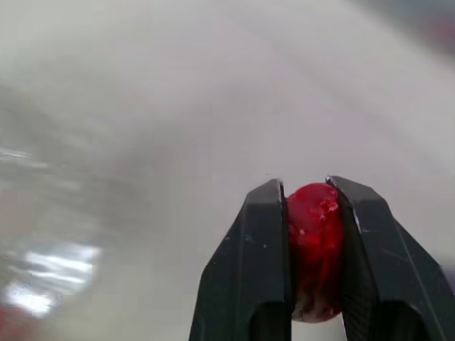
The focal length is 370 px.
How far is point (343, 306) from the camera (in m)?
0.075
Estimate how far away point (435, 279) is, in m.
0.061
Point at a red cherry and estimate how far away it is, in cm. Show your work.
Position in the image: (313, 207)
Opposite edges: (313, 183), (320, 321)
Span in the image = √((320 - 313)² + (321 - 183)²) = 138 px
True span ≈ 3.0 cm
Depth = focal length · true span / span in the image = 370 · 3.0 / 138 = 8.0 cm
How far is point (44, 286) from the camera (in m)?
0.232
